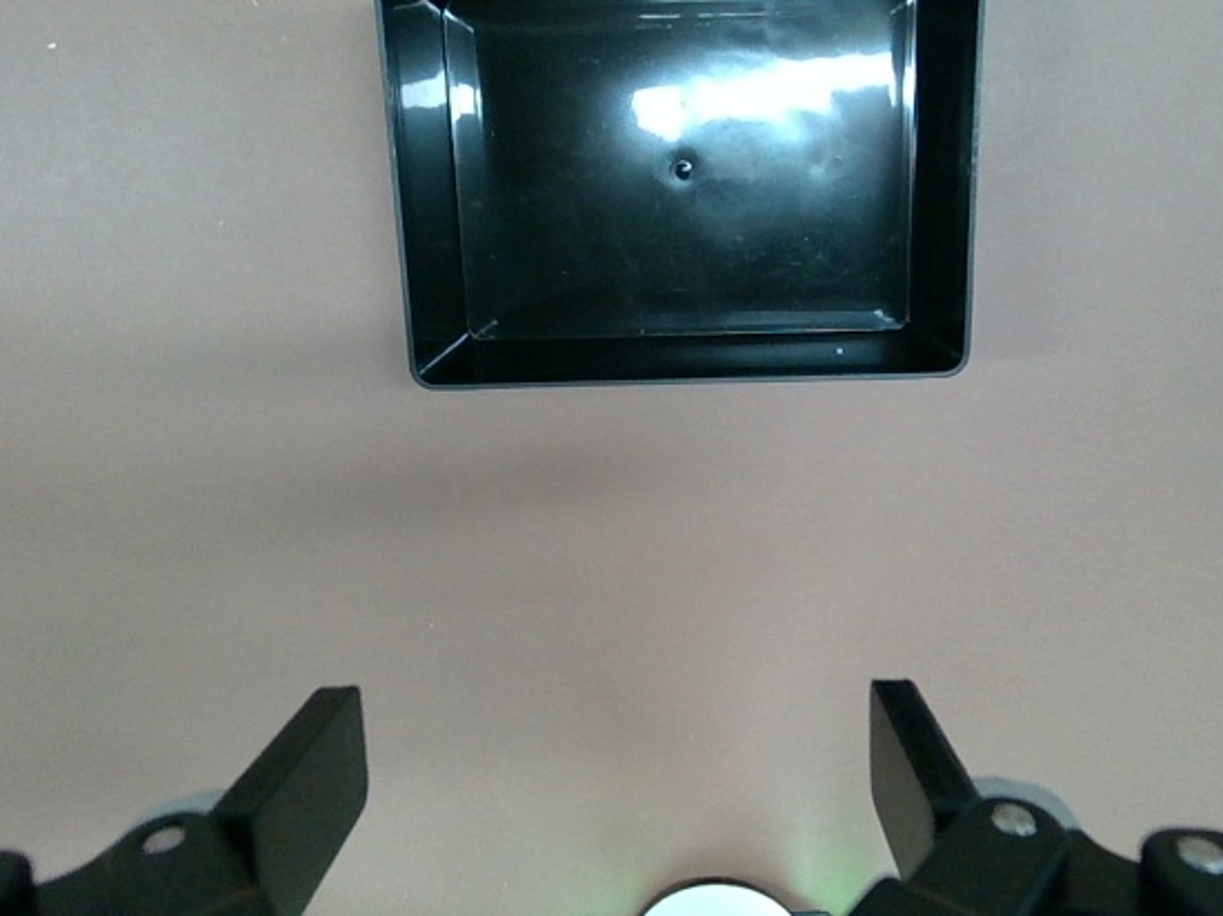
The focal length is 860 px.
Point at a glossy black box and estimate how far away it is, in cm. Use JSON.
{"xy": [685, 147], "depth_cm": 56.5}
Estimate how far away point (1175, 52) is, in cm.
54.1
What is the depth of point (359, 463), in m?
0.616
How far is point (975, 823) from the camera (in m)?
0.105
